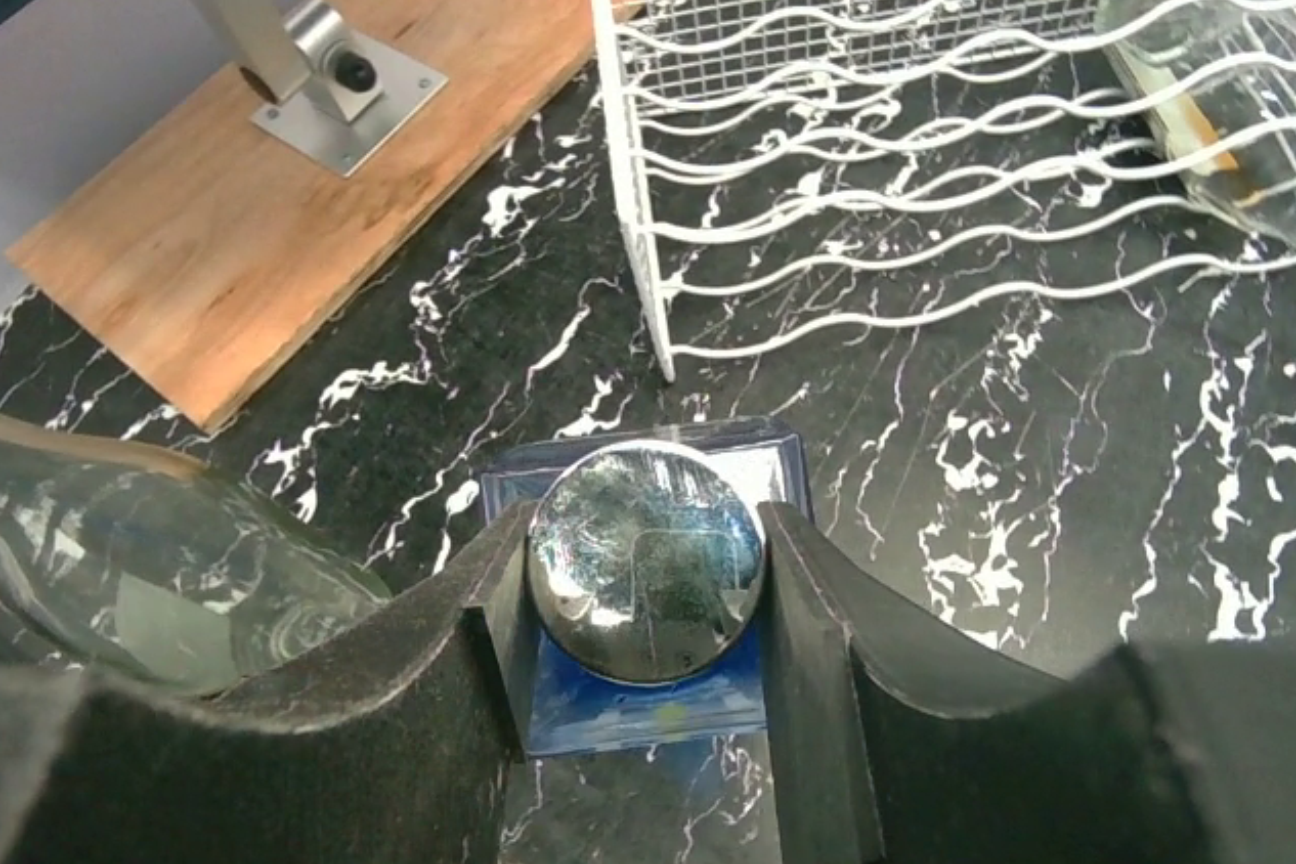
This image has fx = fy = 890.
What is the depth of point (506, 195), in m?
0.557
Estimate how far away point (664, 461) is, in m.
0.136
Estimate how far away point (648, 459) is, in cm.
13.6
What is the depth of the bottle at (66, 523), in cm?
28.2
